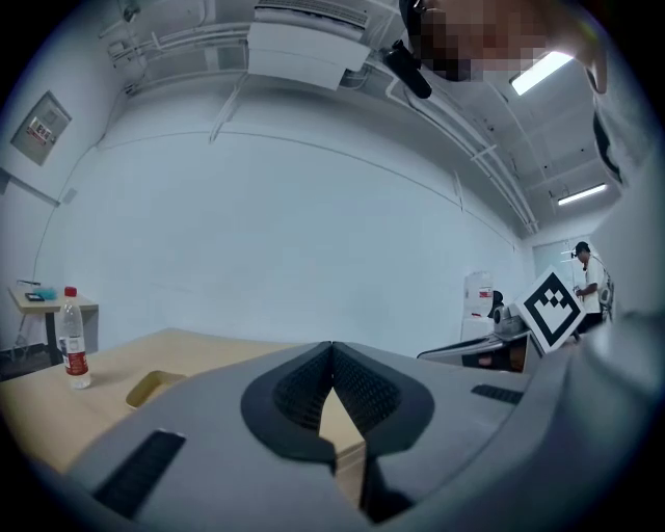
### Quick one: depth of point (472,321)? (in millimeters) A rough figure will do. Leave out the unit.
1215

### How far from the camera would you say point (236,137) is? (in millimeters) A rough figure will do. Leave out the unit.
885

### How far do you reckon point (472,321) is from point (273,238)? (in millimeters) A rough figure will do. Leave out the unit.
1930

